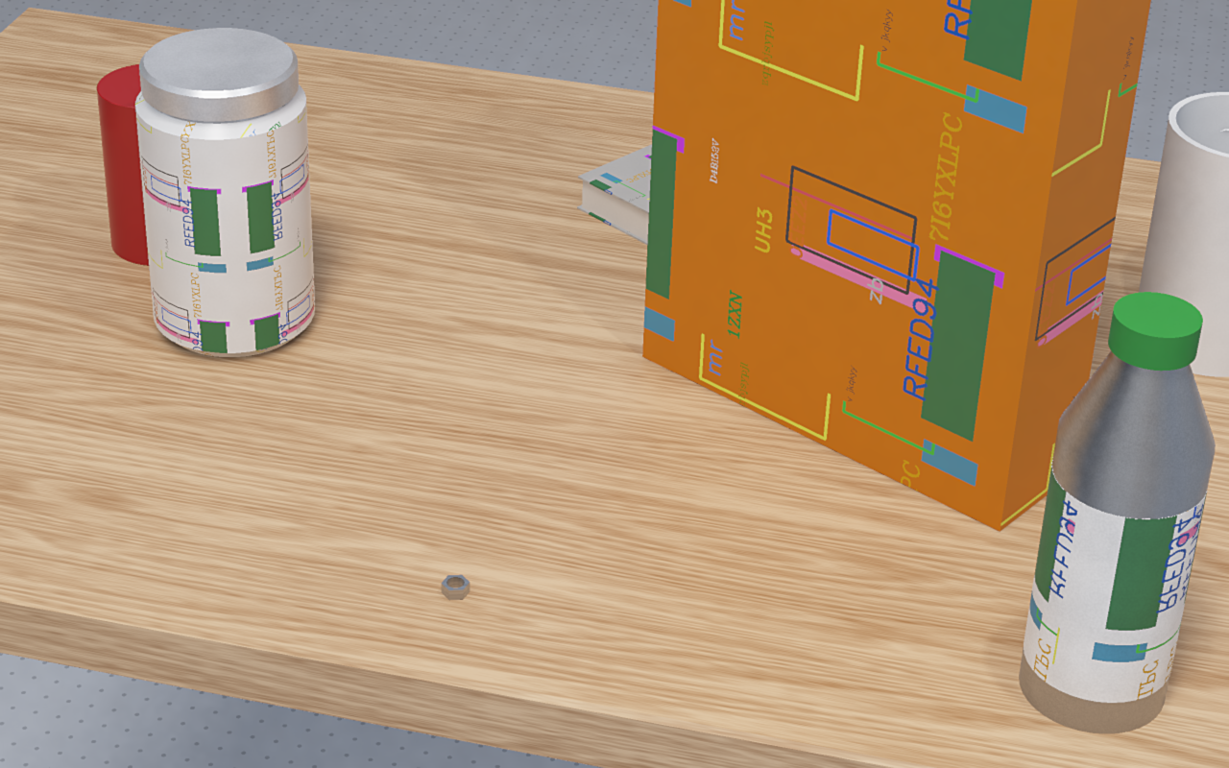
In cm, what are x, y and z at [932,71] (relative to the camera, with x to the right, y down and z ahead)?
(12.0, -11.8, 91.3)

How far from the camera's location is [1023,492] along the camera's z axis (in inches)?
38.83

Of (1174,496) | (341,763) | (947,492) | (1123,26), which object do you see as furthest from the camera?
(341,763)

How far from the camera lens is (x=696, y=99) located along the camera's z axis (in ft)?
3.286

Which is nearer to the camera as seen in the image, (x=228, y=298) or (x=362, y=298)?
(x=228, y=298)

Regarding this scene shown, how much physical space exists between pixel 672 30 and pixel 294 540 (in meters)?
0.260

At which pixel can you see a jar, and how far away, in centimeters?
(226, 191), 102.6 centimeters

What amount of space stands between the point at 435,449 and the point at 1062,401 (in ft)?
0.860

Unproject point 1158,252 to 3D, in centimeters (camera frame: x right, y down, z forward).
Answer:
(24.4, -5.9, 108.2)

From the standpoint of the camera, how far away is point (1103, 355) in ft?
3.617

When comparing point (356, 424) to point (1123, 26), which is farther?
point (356, 424)

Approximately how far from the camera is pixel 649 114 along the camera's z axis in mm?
1295

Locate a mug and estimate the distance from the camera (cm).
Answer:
(1194, 223), 105.7 cm

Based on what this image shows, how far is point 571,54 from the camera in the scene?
3508mm

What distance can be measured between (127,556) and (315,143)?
14.16 inches

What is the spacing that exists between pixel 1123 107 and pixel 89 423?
0.450 metres

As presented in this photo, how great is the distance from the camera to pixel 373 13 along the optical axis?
11.828ft

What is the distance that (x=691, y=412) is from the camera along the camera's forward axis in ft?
3.453

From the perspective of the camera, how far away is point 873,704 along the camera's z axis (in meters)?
0.892
